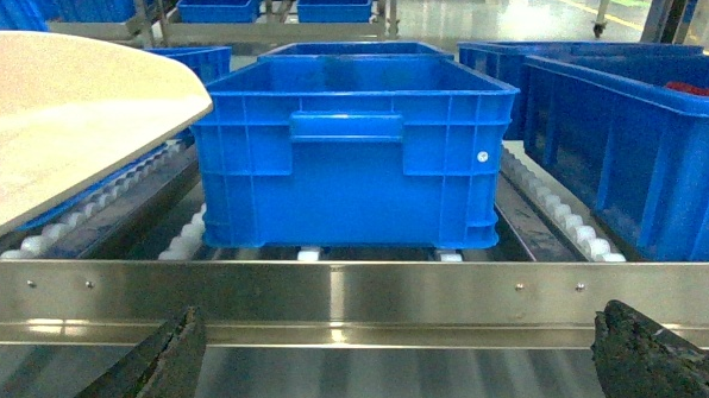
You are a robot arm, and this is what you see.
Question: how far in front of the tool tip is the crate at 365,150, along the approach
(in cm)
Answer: Around 36 cm forward.

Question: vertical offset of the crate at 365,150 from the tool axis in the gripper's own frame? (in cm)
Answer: Move the gripper 10 cm down.

